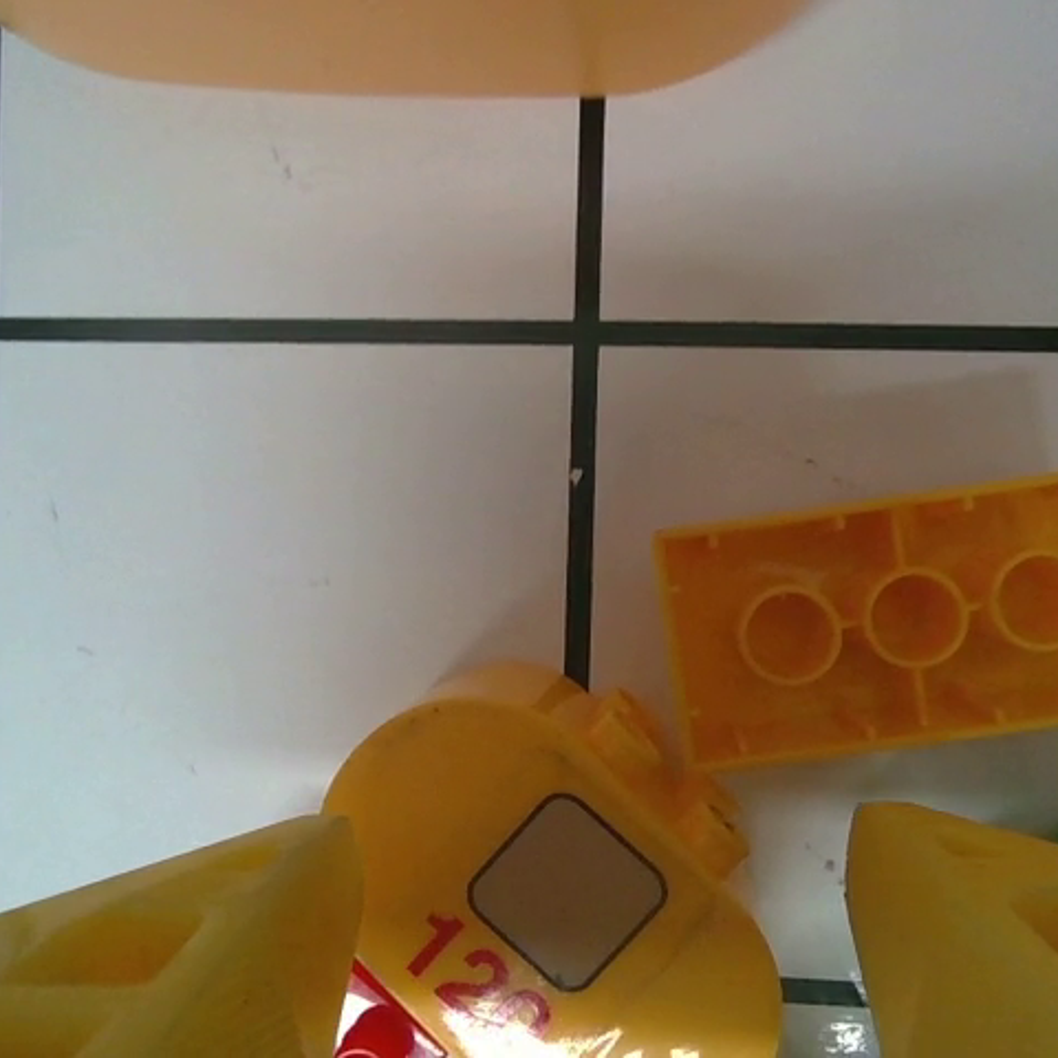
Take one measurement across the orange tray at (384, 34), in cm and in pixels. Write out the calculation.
Actual span ≈ 11.1 cm
Edges: (42, 49), (750, 49)
Span in pixels = 750 - 42 = 708 px
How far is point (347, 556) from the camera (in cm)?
13.7
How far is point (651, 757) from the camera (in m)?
0.12
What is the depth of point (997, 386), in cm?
13.0
